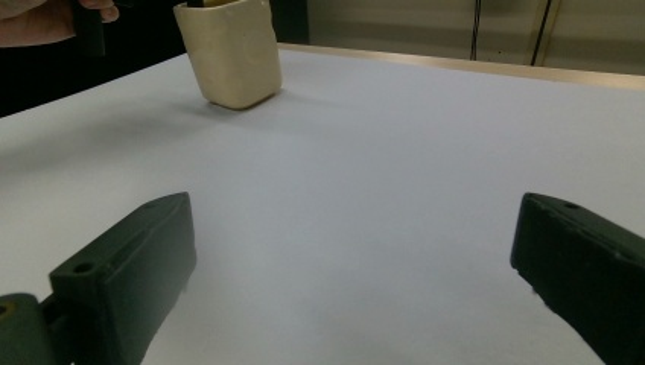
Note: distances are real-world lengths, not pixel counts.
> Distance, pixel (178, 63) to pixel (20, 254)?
43.9 cm
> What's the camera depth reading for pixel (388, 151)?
27.7 cm
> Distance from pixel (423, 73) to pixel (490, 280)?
29.8 cm
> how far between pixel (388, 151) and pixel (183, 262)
22.0 cm
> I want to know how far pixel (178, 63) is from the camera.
57.8 cm
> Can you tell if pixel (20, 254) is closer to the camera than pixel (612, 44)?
yes
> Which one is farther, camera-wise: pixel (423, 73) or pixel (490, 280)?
pixel (423, 73)
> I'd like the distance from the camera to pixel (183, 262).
8.1 cm
